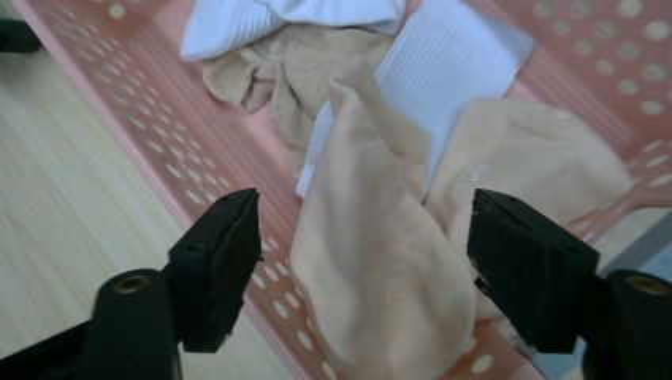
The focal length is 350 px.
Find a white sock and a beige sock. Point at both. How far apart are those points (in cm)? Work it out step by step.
White sock: pixel (230, 22), depth: about 20.4 cm
Beige sock: pixel (381, 274), depth: about 15.7 cm
Difference in the image plane: about 16.1 cm
Depth difference = 20.4 - 15.7 = 4.7 cm
Distance = sqrt(difference in the image plane^2 + depth difference^2) = sqrt(16.1^2 + 4.7^2) = 16.8 cm
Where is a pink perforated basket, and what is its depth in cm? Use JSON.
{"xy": [203, 149], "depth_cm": 20.7}
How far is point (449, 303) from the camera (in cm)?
15.0
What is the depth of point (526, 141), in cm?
16.2
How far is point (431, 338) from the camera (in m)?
0.150
